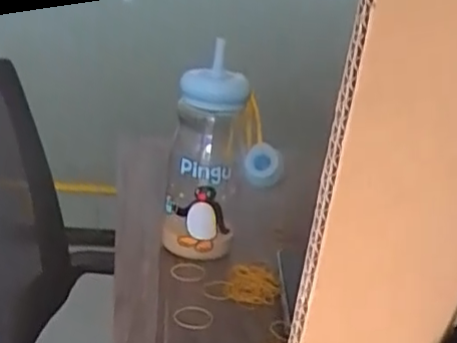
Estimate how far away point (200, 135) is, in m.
0.604
